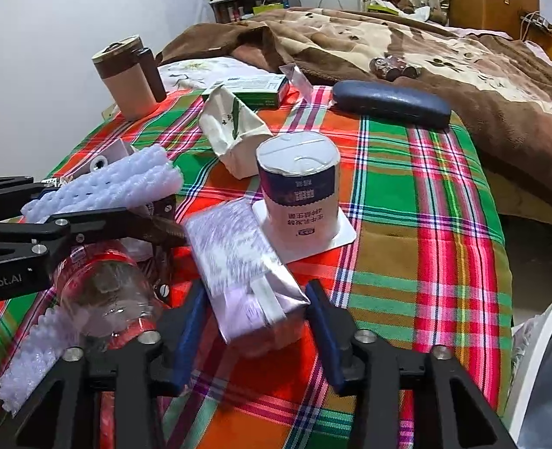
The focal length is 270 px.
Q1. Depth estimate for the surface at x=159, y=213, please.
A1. 6.3 in

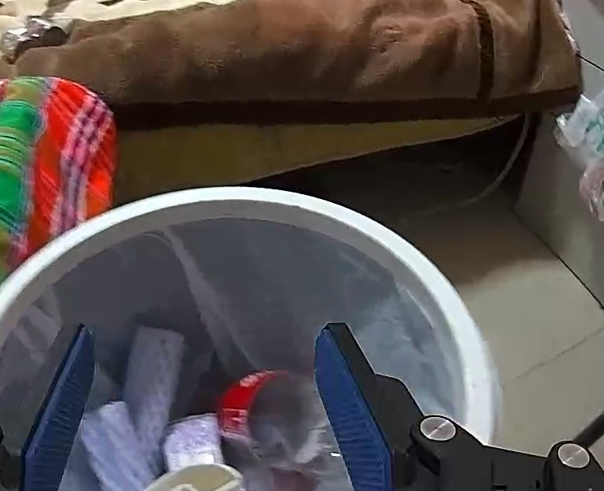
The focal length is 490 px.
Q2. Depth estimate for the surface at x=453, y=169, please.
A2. 43.0 in

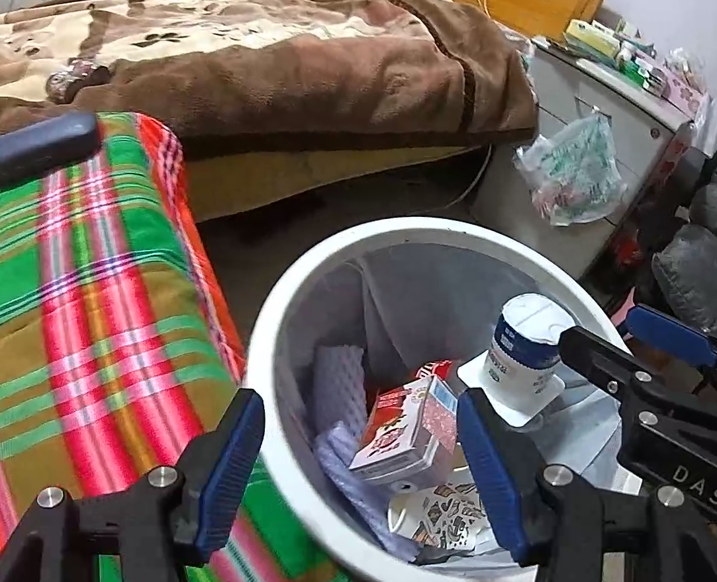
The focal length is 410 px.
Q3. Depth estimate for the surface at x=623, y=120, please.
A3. 26.7 in

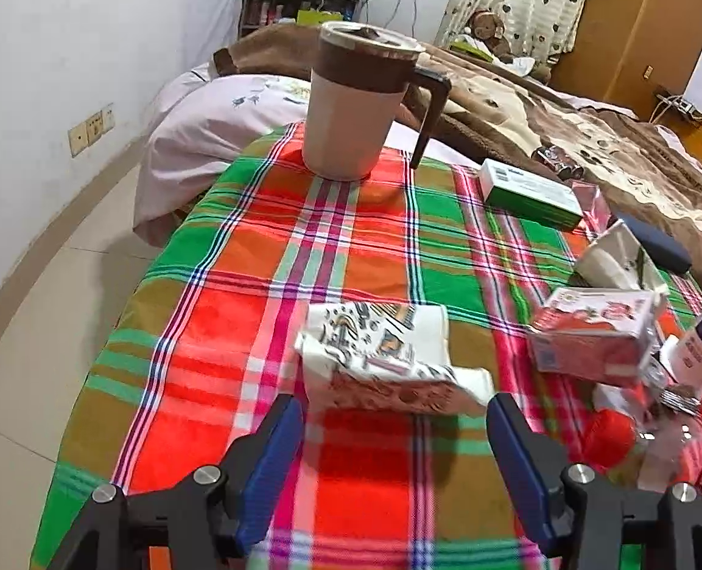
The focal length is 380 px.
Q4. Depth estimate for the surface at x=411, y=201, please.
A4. 12.4 in

